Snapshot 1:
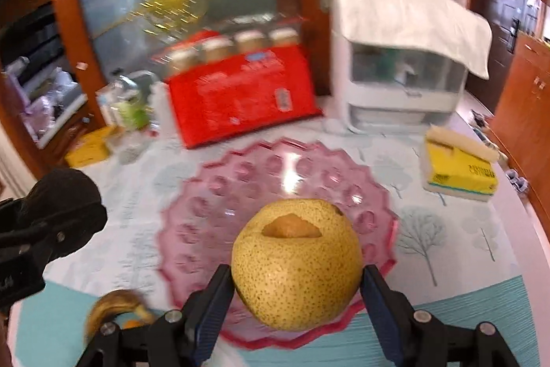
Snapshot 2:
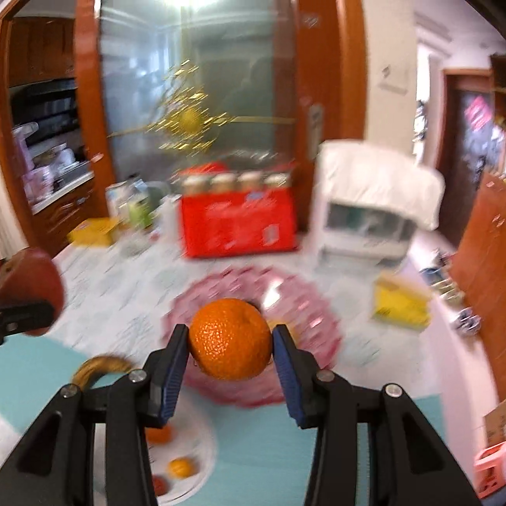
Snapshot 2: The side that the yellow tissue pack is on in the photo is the right.
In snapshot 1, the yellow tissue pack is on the right.
